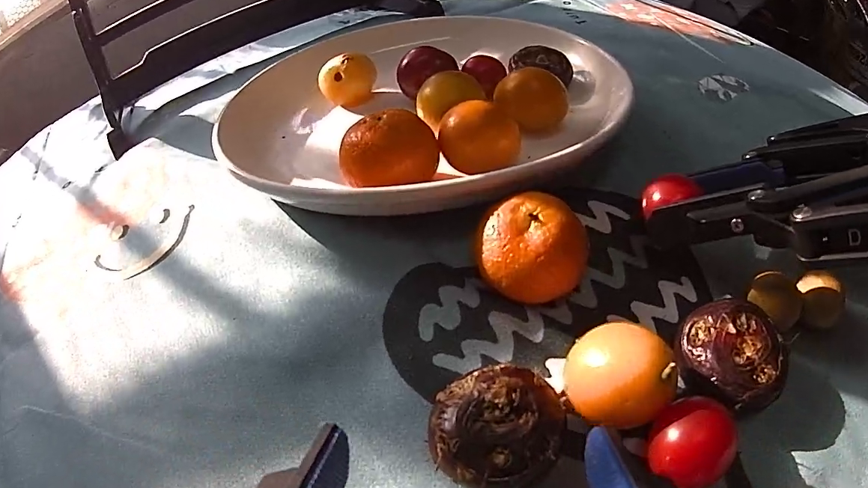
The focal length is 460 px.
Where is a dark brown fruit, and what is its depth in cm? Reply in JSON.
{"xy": [496, 426], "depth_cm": 13.2}
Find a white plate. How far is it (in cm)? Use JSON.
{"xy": [276, 135], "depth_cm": 26.6}
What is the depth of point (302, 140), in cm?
26.2
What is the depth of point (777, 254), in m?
0.196
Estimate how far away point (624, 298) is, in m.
0.185
